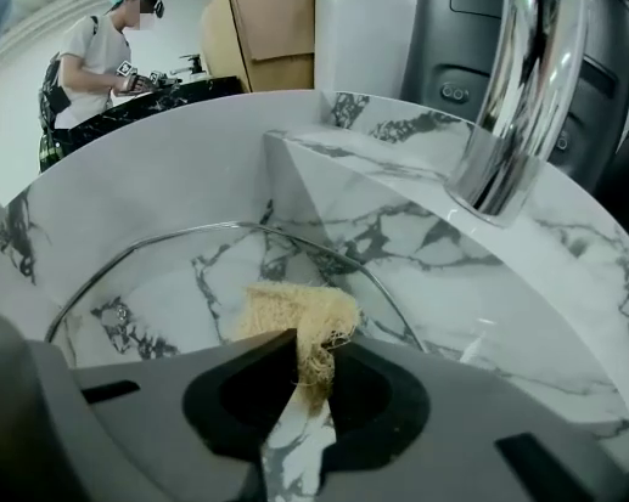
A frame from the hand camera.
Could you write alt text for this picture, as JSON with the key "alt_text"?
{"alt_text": "A gripper holds a tan fibrous scrubber in a white basin with dark marble-like veins, while a person in a white T-shirt stands in the background."}

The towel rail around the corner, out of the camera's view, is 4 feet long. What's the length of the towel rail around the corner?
4 feet

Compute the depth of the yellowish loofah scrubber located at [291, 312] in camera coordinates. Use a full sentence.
Seen from the camera, the yellowish loofah scrubber located at [291, 312] lies at a depth of 0.110 metres.

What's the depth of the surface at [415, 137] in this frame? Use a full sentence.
The estimated depth of the surface at [415, 137] from the camera is 0.130 metres.

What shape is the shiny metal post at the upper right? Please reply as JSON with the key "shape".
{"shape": "cylindrical"}

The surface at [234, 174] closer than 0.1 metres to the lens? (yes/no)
No

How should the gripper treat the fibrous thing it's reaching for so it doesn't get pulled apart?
Hold it with a gentle but steady squeeze and avoid tugging on the loose fibers.

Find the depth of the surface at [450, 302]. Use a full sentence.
From where the picture was taken, the surface at [450, 302] is about 0.092 metres away.

